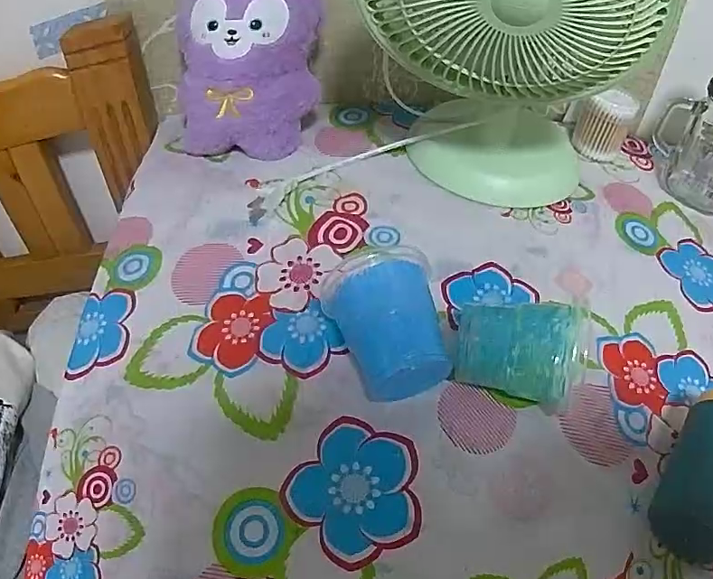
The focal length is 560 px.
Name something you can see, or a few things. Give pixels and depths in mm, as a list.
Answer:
- green table fan (516,14): 316 mm
- small cotton-swab tub (601,124): 526 mm
- dark green cup (705,486): 269 mm
- wooden chair (22,196): 619 mm
- blue cup (388,337): 334 mm
- teal cup (520,350): 325 mm

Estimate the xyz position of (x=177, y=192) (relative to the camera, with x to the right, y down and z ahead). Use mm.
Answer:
(-168, -98, 506)

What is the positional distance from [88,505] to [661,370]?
42.5 cm

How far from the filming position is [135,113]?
1.782 ft

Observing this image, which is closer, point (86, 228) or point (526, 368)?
point (526, 368)

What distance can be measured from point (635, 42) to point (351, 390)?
316 millimetres

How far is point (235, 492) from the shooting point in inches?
12.51

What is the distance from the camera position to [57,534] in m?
0.296

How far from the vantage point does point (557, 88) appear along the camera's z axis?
0.375m

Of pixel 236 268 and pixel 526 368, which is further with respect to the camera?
pixel 236 268

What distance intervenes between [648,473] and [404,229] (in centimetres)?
27.3

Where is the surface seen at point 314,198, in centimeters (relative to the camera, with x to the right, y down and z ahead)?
(-3.7, -8.2, 49.0)

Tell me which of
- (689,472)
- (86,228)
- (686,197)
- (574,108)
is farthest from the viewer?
(86,228)

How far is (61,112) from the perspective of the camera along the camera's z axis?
0.532 meters

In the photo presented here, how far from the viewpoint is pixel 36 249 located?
698 mm

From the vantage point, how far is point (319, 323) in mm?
402

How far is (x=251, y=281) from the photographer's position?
431mm

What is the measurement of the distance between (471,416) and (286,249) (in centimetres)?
20.2
